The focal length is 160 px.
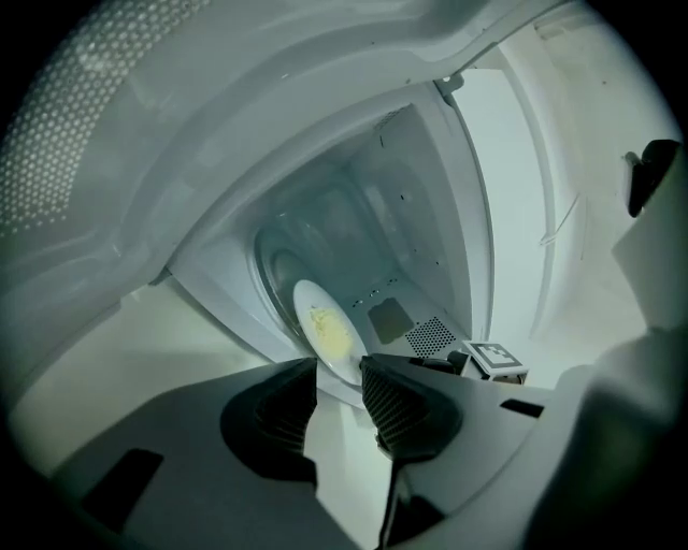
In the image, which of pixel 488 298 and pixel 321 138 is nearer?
pixel 321 138

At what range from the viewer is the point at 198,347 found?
10.5 centimetres

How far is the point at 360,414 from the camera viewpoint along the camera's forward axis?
253mm

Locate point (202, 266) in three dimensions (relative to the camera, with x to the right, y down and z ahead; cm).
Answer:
(-11.0, -0.9, 10.4)

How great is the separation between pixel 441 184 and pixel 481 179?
3.5 cm

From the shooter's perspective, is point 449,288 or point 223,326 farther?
point 449,288

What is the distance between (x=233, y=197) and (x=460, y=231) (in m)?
0.17

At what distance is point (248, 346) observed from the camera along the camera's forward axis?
156mm

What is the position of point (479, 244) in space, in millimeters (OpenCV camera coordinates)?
(124, -31, 122)

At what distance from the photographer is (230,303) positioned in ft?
0.40

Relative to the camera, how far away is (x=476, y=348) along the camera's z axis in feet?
0.52

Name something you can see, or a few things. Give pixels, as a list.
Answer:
- plate (320,323)
- glass tray (282,245)

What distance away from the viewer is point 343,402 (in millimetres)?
243

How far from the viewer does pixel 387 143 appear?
0.13 metres

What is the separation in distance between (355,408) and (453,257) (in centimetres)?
30.1

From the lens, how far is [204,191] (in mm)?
66

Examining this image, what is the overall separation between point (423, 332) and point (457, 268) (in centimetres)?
15.1
